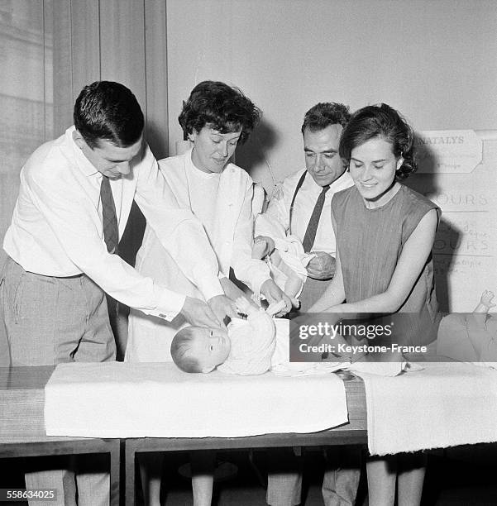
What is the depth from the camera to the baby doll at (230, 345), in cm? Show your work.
Edge pixels: (172, 339), (276, 343)
Physical size across the view: about 33.9 cm
Size in the image = sqrt((276 - 172)^2 + (343 - 339)^2) = 104 px
Focal length: about 660 px
Distance = focal length * physical size / size in the image = 660 * 33.9 / 104 = 215.1 cm
